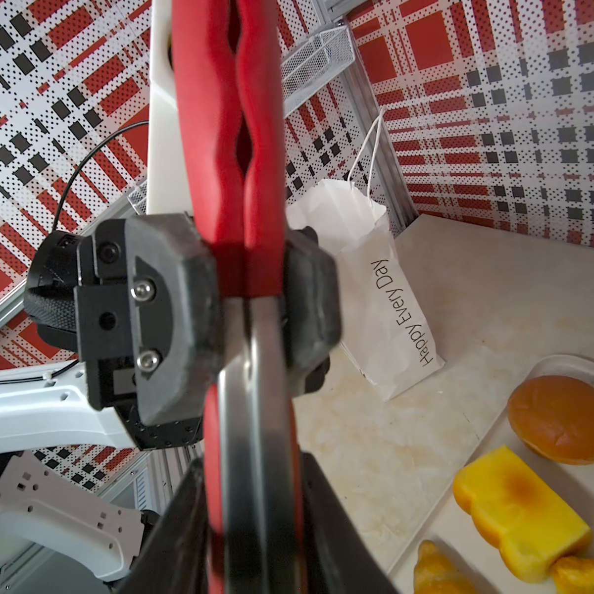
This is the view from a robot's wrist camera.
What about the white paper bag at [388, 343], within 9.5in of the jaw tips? no
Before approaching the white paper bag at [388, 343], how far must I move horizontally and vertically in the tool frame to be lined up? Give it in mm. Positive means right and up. 196, -184
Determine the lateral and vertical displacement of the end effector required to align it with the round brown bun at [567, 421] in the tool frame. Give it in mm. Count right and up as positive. 339, -188
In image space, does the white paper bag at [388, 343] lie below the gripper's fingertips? no
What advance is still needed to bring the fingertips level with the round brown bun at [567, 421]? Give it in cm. 20
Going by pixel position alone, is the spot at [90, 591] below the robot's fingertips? yes
